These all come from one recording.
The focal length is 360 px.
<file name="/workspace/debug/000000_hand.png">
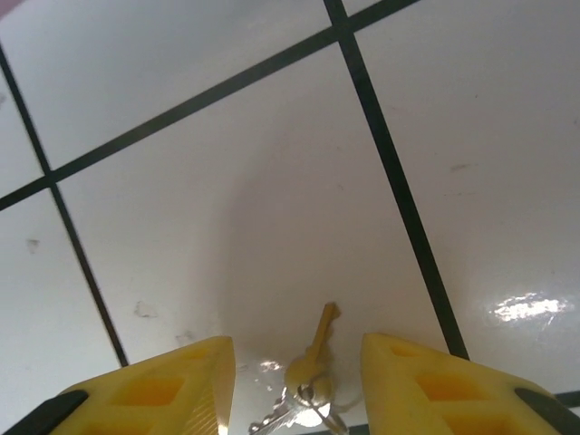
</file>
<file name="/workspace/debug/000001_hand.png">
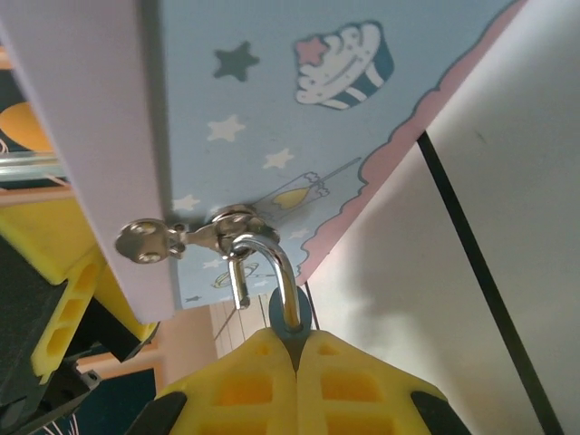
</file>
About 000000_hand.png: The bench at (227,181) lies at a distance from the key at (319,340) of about 2.0 in.
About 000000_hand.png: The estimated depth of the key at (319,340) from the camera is 3.8 in.
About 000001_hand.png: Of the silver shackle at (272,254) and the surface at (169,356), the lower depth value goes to the silver shackle at (272,254).
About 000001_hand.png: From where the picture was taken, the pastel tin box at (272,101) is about 2.3 in away.
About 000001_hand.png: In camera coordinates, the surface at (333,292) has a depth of 5.5 in.
